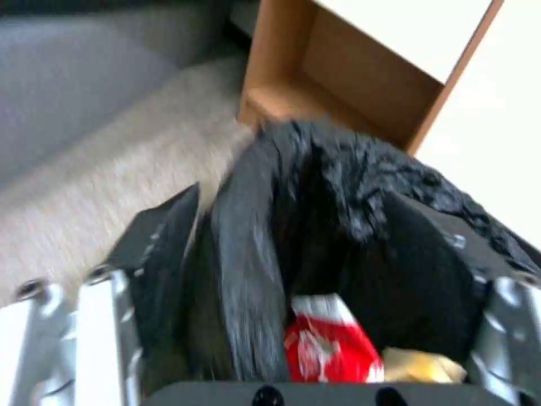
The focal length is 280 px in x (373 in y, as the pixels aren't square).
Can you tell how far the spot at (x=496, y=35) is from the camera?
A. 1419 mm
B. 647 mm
B
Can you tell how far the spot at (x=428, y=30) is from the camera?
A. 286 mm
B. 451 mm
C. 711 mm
B
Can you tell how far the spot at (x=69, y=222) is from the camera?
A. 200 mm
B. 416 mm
B
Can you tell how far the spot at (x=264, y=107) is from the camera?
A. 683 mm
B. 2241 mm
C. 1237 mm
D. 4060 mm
A
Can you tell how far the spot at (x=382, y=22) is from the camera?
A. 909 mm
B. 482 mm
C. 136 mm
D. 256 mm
B
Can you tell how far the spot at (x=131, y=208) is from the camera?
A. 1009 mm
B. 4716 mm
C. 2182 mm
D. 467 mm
D
